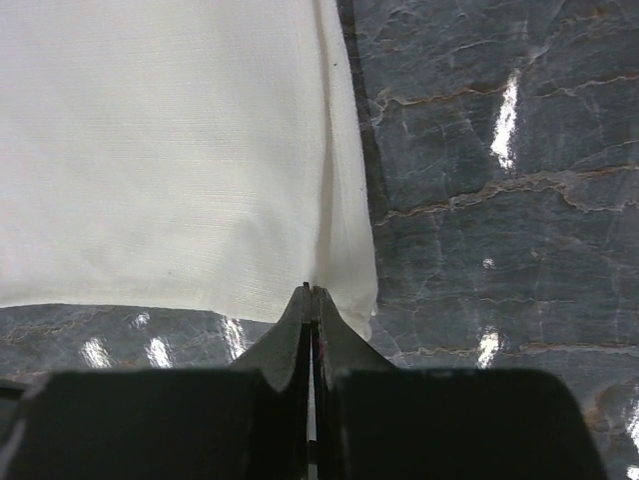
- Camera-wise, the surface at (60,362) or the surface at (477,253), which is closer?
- The surface at (477,253)
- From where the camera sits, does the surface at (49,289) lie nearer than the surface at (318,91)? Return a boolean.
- False
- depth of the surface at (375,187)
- About 14.9 cm
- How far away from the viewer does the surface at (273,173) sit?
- About 15.6 cm
